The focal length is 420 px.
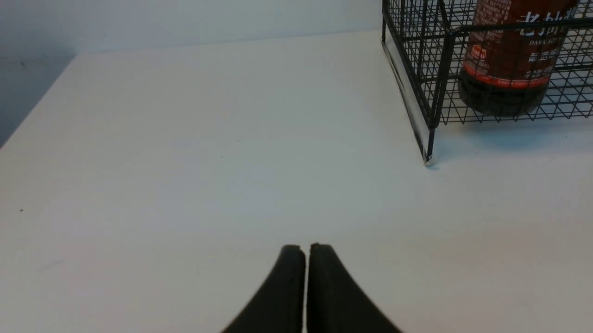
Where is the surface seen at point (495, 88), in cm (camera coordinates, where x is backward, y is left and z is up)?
(-33.1, -15.6, 6.6)

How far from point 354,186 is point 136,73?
1.116 ft

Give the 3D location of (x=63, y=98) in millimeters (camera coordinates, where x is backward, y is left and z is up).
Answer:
(-495, 275, 87)

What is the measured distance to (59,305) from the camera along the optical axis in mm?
283

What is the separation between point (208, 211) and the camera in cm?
33.9

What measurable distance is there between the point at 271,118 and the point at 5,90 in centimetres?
45.0

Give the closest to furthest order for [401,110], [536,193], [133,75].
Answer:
[536,193], [401,110], [133,75]

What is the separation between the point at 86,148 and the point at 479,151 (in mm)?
372

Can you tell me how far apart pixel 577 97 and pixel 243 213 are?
34.2 centimetres

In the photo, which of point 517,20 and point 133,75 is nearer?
point 517,20

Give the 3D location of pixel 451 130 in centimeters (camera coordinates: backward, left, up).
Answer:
(-39.5, -14.4, 3.9)

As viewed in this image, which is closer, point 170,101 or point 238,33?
point 170,101

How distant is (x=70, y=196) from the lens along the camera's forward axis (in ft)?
1.197

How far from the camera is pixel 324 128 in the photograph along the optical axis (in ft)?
1.355

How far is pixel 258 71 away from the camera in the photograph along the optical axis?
1.685 ft

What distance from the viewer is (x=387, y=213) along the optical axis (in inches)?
12.68

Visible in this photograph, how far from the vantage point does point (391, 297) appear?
0.268 m

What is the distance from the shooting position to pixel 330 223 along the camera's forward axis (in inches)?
12.55

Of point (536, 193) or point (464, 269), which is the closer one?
point (464, 269)

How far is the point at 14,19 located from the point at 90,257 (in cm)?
41.8

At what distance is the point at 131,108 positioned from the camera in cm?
46.8

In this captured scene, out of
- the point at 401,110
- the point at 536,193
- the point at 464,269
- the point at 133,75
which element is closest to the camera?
the point at 464,269

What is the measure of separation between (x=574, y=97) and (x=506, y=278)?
23.9 centimetres
